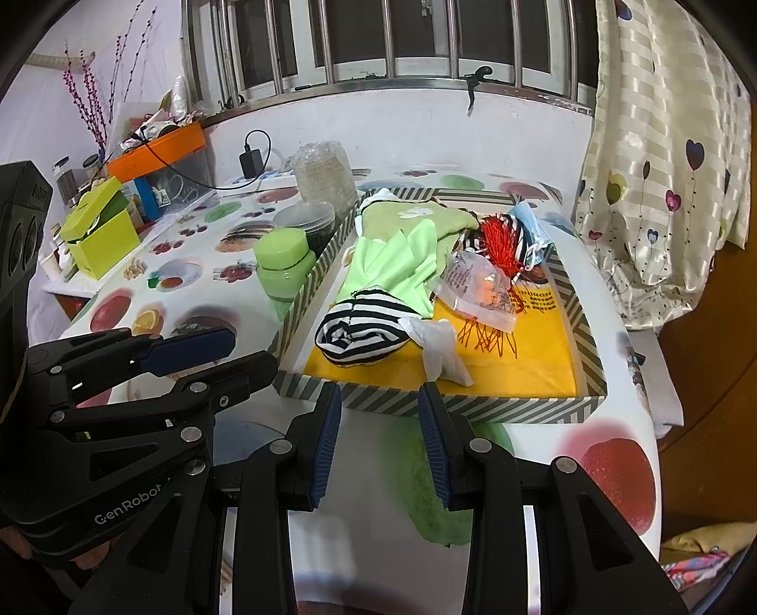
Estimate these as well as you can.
What width must the gripper clear to close on the striped cloth at (358, 331)?
(a) 39 mm (b) 55 mm
Answer: b
So how far away from us is the orange box at (185, 139) in this picture?
(a) 280 mm (b) 87 mm (c) 502 mm (d) 156 mm
Answer: c
